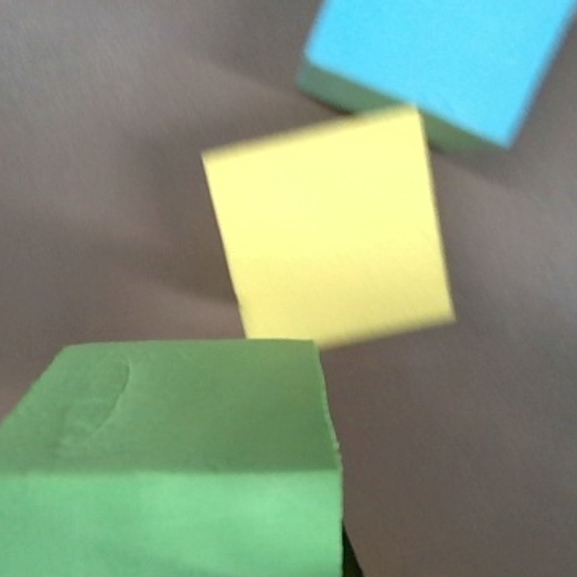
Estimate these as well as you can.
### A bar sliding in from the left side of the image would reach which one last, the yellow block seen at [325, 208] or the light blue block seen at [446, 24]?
The light blue block

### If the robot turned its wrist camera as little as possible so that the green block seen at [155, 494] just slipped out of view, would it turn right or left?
Right

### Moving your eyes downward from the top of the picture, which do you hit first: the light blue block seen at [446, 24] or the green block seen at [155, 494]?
The light blue block

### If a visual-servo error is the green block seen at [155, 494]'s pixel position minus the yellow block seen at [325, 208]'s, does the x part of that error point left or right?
Left

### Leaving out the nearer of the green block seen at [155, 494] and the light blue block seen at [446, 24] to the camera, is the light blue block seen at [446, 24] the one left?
Yes

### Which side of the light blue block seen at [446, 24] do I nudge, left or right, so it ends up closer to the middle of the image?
Right

